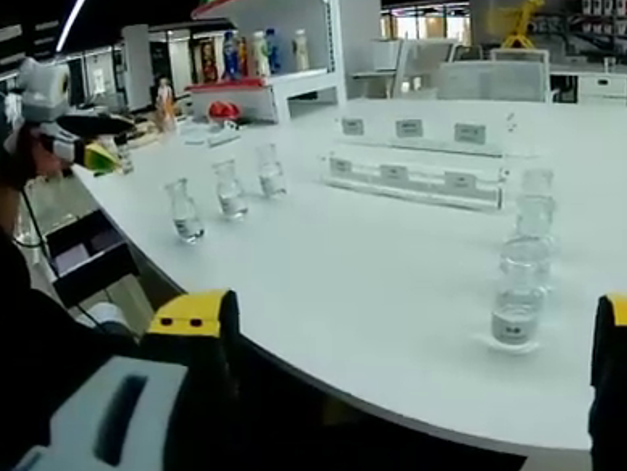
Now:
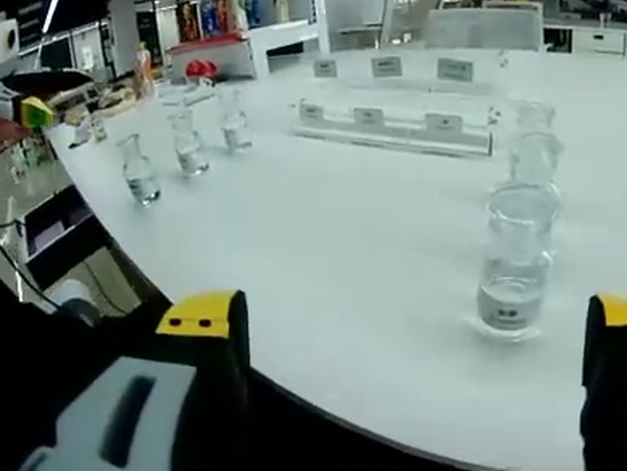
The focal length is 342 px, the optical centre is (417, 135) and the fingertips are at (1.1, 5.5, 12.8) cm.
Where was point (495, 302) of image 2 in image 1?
[504, 322]
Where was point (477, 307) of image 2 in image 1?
[491, 329]
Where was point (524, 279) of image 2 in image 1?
[526, 306]
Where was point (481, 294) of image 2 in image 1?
[494, 318]
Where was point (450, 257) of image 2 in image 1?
[469, 293]
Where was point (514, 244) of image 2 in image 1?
[517, 280]
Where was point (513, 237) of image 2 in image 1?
[516, 276]
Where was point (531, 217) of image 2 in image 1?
[530, 261]
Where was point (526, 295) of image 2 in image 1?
[526, 317]
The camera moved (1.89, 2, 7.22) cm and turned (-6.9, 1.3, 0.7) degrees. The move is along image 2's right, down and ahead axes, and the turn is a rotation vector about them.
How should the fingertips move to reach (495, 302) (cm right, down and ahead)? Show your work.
In image 1: (504, 322)
Lens distortion: too large to triangulate
Depth ≈ 17.7 cm
Right of the camera ≈ 4.5 cm
Down from the camera ≈ 9.7 cm
Offset = (right, down, depth) − fingertips = (4.5, 9.7, 17.7) − (1.1, 5.5, 12.8) = (3.4, 4.2, 4.9) cm
Would the fingertips close on that exact spot? no
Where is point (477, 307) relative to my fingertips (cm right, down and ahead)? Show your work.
In image 1: (491, 329)
Lens distortion: too large to triangulate
Depth ≈ 19.8 cm
Right of the camera ≈ 3.9 cm
Down from the camera ≈ 11.1 cm
Offset = (right, down, depth) − fingertips = (3.9, 11.1, 19.8) − (1.1, 5.5, 12.8) = (2.8, 5.6, 7.0) cm
Would the fingertips close on that exact spot? no
